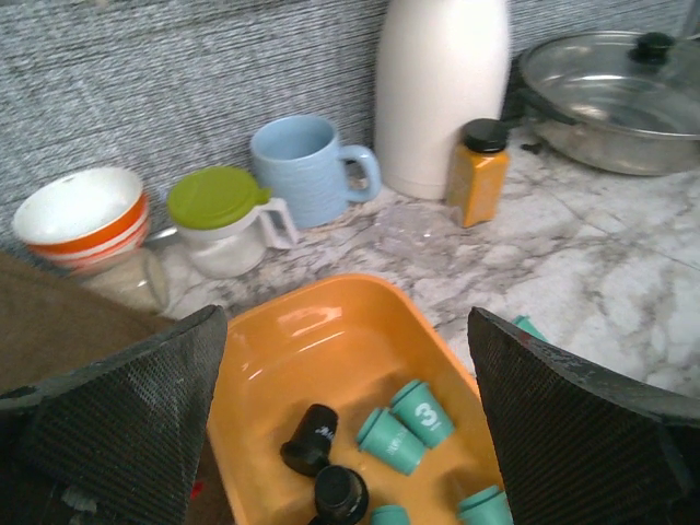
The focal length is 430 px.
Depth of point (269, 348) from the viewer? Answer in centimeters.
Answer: roughly 35.2cm
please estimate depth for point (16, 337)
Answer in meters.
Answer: roughly 0.324m
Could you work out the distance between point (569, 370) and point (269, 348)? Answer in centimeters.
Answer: roughly 29.0cm
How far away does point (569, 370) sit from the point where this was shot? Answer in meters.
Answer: roughly 0.088m
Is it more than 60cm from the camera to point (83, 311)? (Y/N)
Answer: N
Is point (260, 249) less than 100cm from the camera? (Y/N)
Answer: Y
